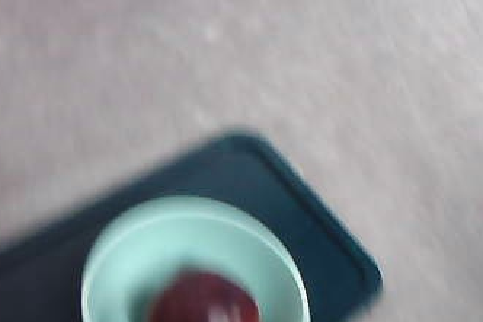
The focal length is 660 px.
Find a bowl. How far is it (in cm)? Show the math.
Position in the image: (121, 312)
Opposite edges: (83, 311), (309, 311)
Apparent span = 309 - 83 = 226 px
Actual span ≈ 12.3 cm
Depth = focal length * actual span / apparent span = 660 * 12.3 / 226 = 35.9 cm
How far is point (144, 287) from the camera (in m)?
0.401
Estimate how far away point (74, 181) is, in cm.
42.8
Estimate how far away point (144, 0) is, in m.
0.525
